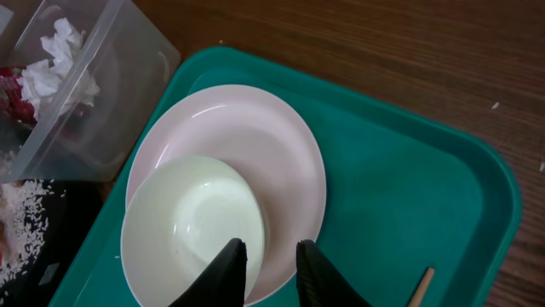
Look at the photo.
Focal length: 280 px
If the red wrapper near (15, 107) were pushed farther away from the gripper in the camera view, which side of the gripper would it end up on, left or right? left
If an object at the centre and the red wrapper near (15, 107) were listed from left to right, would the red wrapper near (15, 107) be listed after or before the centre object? before
